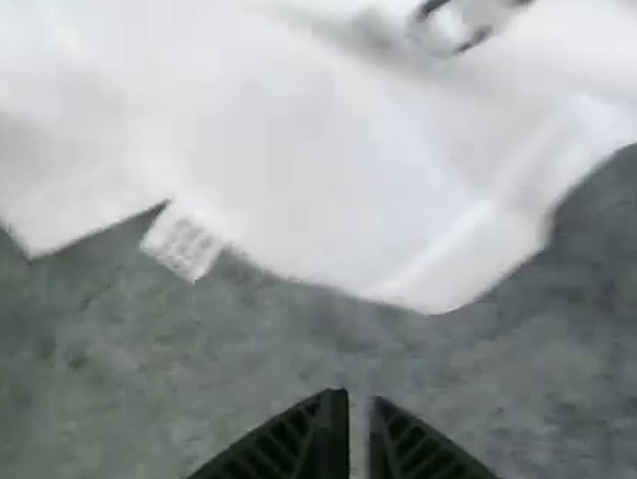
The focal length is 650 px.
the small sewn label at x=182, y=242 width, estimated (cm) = 1.9
